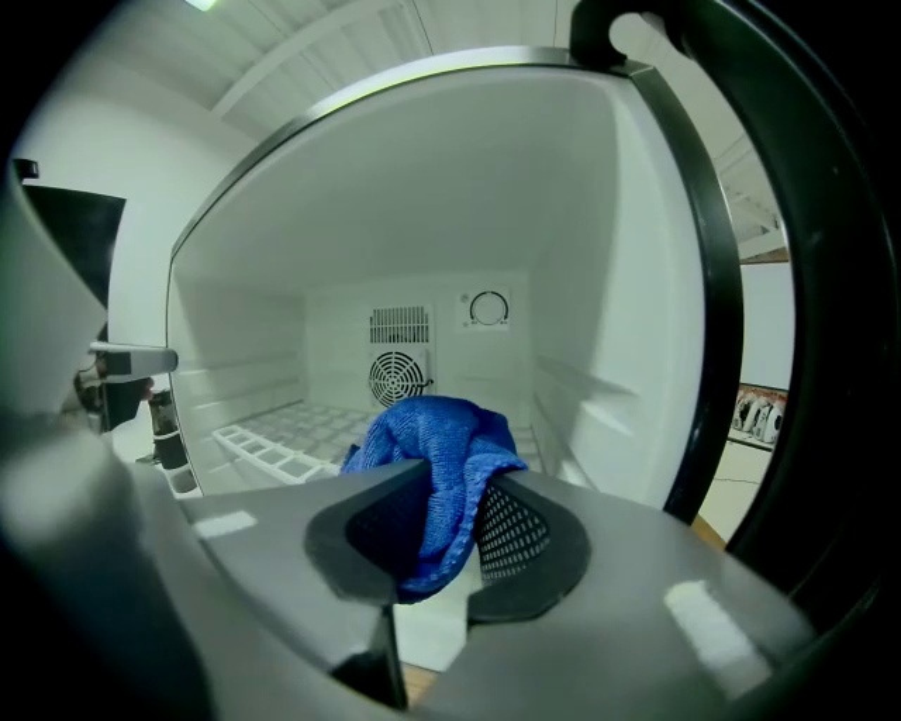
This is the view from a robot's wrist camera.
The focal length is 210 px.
Could you check which is nearer to the camera, the blue terry cloth or the round fan grille at [396, 376]? Answer in a sentence.
The blue terry cloth is nearer the lens.

width of the vent grille at [404, 324]? Tell me briefly.
4.8 cm, roughly.

